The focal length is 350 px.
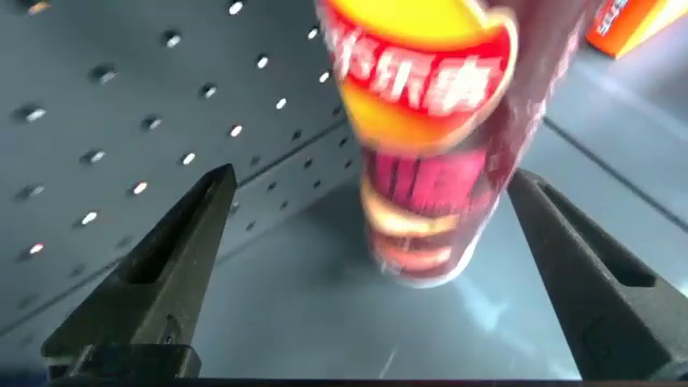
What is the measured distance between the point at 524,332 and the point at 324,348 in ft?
0.324

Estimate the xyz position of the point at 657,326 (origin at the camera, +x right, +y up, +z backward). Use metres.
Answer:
(0.060, -0.024, -0.066)

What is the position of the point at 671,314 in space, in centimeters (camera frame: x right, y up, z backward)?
(6.5, -2.3, -6.9)

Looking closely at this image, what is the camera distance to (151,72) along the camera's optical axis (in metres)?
0.102

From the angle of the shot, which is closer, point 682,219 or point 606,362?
point 606,362

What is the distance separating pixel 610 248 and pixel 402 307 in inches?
4.46

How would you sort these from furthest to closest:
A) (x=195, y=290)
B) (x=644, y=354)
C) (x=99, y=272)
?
(x=99, y=272), (x=195, y=290), (x=644, y=354)

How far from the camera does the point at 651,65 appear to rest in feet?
0.787

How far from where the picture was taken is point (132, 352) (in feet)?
0.207

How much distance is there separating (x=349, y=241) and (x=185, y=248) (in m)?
0.128

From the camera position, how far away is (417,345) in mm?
173

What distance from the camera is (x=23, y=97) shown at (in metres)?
0.088

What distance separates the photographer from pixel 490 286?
182 millimetres

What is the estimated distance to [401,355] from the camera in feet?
0.563

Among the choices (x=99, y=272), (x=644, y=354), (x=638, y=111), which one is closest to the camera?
(x=644, y=354)

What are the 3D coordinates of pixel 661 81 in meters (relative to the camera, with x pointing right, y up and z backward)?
(0.214, 0.079, -0.233)

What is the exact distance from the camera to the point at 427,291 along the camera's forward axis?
0.606 ft

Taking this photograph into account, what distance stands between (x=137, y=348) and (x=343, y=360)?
128 millimetres

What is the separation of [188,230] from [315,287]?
113mm

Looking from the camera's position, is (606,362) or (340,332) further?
(340,332)

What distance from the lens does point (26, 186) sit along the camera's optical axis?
10.6cm

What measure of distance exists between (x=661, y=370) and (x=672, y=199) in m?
0.183

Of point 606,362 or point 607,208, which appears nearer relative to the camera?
point 606,362
